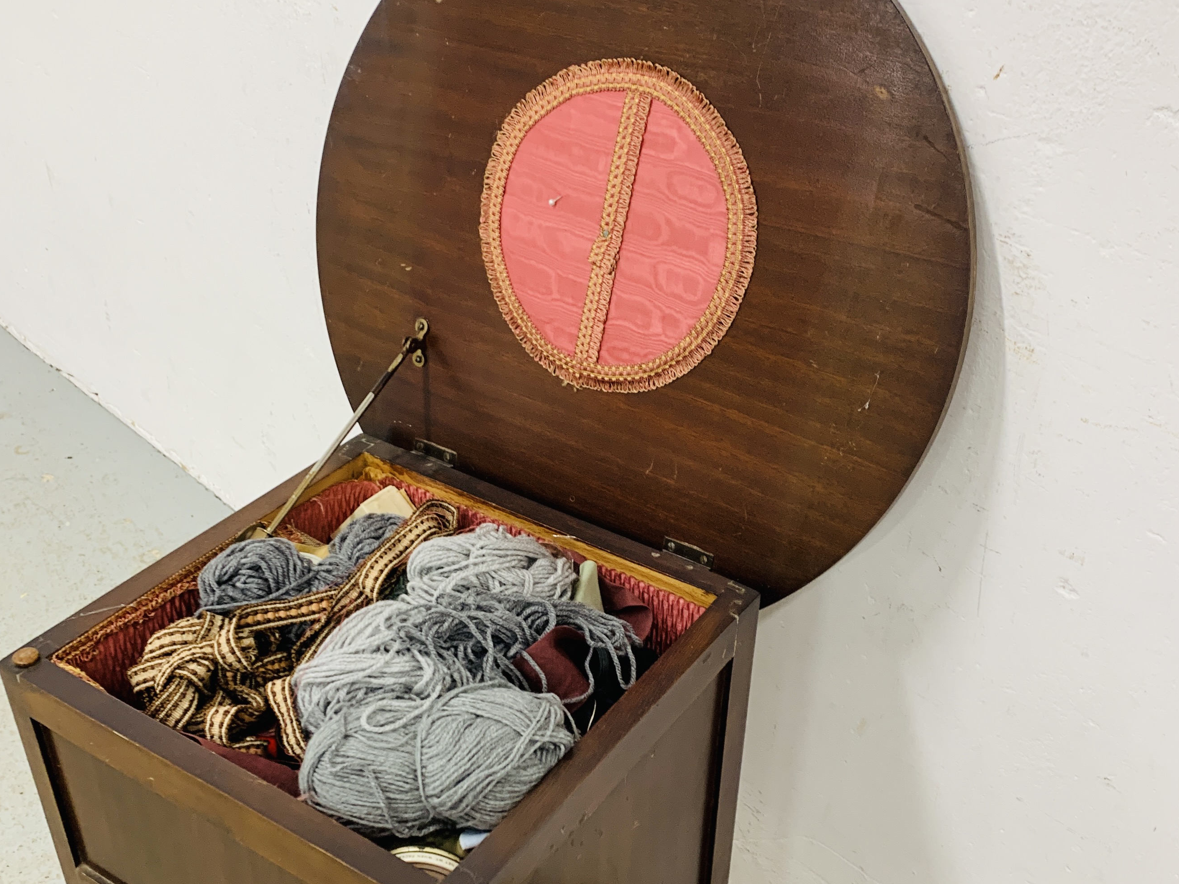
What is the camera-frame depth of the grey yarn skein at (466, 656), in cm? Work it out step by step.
Edge pixels: (293, 686), (634, 634)
True size across the view ≈ 30.4 cm
Apparent size = √((634 - 293)² + (686 - 634)²) = 345 px
Focal length ≈ 1250 px
Distance = focal length × true size / apparent size = 1250 × 30.4 / 345 = 110.1 cm
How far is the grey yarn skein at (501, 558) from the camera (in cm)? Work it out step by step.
Edge pixels: (406, 566), (572, 562)
True size across the view ≈ 15.9 cm
Apparent size = √((572 - 406)² + (566 - 562)²) = 166 px
Distance = focal length × true size / apparent size = 1250 × 15.9 / 166 = 119.7 cm
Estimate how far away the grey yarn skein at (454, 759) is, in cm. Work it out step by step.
Edge pixels: (299, 771), (573, 747)
True size across the view ≈ 22.0 cm
Apparent size = √((573 - 299)² + (771 - 747)²) = 275 px
Distance = focal length × true size / apparent size = 1250 × 22.0 / 275 = 100.0 cm
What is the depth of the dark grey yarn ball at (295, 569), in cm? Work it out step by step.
Edge pixels: (201, 571), (398, 530)
True size across the view ≈ 19.6 cm
Apparent size = √((398 - 201)² + (571 - 530)²) = 201 px
Distance = focal length × true size / apparent size = 1250 × 19.6 / 201 = 121.9 cm
